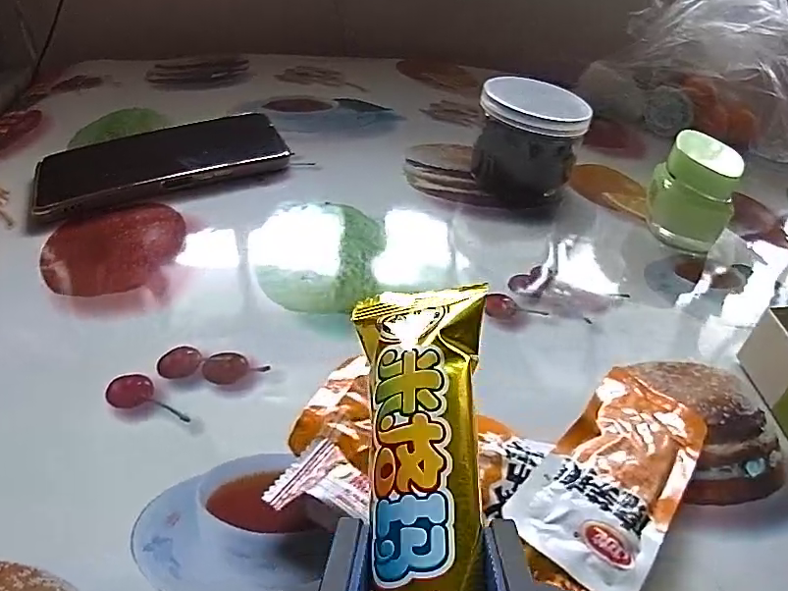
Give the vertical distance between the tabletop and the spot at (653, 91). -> About 1.4 inches
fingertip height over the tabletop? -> About 2.8 inches
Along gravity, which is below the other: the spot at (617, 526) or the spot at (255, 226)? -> The spot at (255, 226)
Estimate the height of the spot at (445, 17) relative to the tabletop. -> About 1.5 inches
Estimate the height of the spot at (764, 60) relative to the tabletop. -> About 4.2 inches
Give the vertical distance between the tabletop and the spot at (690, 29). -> About 4.1 inches
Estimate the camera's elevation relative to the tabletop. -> About 7.5 inches
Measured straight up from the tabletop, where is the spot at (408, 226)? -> About 0.0 inches
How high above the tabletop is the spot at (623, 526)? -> About 0.8 inches
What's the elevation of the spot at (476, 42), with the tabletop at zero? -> About 0.7 inches
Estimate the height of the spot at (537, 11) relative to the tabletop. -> About 2.3 inches
